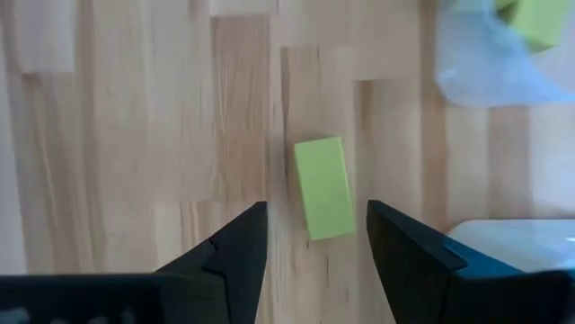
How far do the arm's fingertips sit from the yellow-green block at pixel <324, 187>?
71 millimeters
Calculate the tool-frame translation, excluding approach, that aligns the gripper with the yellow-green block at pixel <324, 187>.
right: 9 millimeters and down: 22 millimeters
